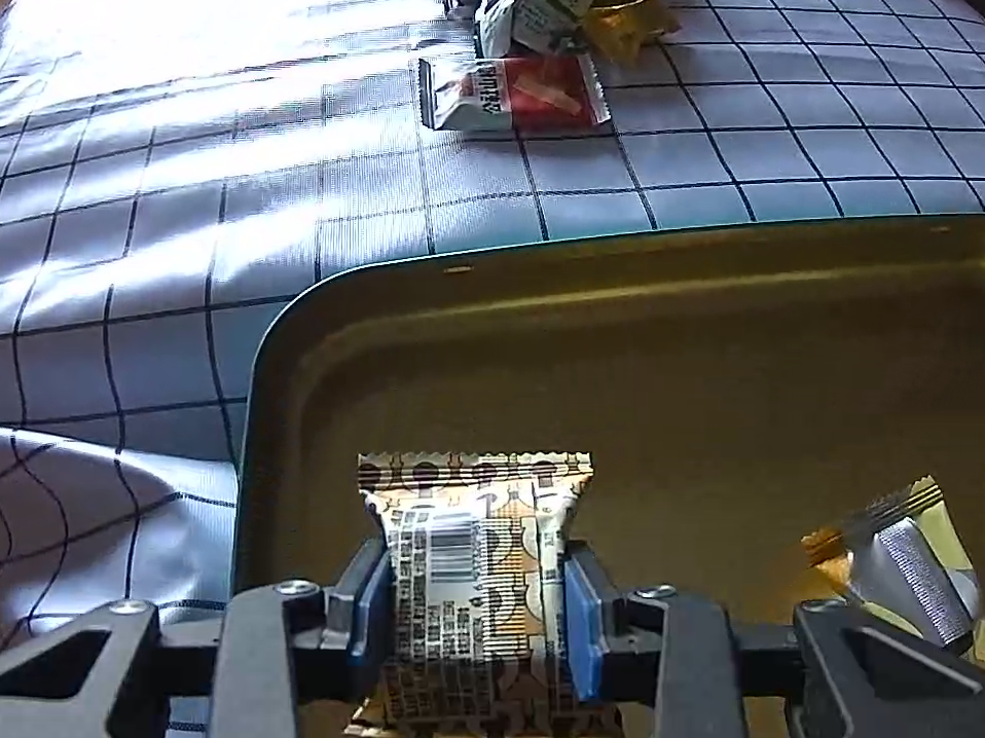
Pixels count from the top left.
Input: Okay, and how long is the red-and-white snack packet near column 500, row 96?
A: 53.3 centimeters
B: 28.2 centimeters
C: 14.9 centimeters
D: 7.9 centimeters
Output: D
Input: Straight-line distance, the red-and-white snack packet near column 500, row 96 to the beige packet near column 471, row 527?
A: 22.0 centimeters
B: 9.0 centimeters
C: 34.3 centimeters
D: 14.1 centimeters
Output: A
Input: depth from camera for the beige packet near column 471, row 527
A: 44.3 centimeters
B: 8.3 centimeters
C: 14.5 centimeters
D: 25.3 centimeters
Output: C
